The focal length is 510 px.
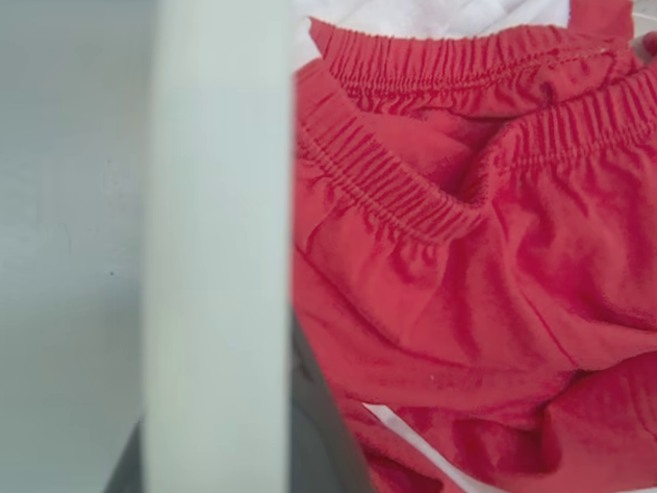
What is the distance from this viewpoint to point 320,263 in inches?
5.84

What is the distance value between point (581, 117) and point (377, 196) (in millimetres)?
67

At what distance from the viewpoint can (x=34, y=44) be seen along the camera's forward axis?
175 millimetres

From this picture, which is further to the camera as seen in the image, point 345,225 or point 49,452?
point 49,452

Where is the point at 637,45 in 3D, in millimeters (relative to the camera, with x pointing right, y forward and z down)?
(104, 194, -68)

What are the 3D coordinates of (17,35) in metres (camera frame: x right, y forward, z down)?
(-0.111, 0.172, -0.077)

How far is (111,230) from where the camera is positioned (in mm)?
194

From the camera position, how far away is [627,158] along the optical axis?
16.6 cm

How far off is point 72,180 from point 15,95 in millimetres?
38

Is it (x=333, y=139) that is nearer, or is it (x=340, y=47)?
(x=333, y=139)

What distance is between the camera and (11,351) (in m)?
0.179

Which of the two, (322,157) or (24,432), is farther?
(24,432)

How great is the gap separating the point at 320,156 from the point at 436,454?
0.383ft

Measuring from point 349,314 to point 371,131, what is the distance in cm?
5.4

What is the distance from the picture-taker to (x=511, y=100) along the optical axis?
16.5 cm

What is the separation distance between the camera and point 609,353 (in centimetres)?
17.8

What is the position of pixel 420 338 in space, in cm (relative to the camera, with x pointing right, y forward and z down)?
(2.9, 16.8, 3.0)

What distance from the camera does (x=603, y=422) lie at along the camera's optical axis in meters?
0.194

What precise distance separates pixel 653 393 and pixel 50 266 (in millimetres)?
222

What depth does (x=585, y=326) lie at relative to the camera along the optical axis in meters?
0.172
